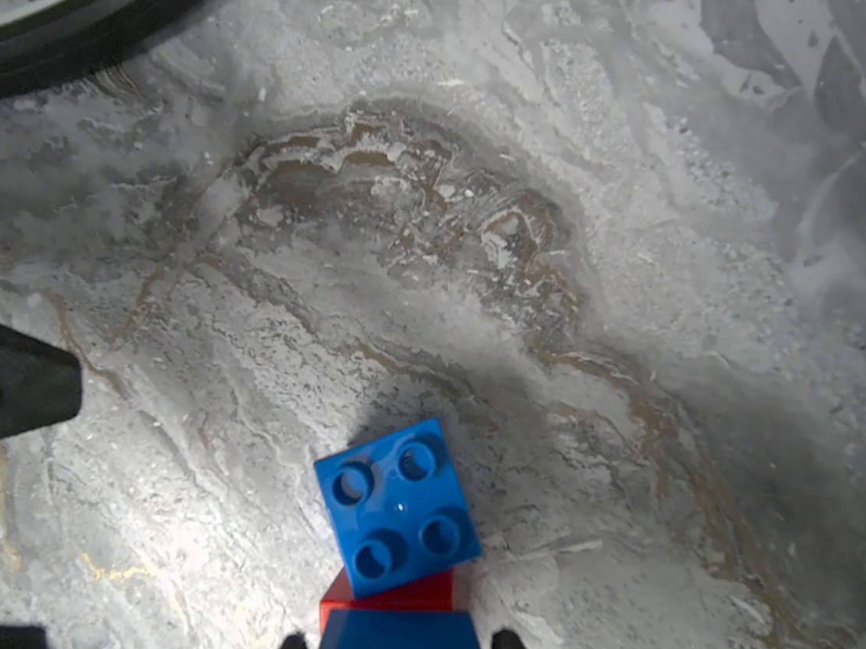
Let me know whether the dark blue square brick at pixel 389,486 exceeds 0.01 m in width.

Yes.

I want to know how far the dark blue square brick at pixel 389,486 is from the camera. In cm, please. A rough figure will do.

Approximately 12 cm.

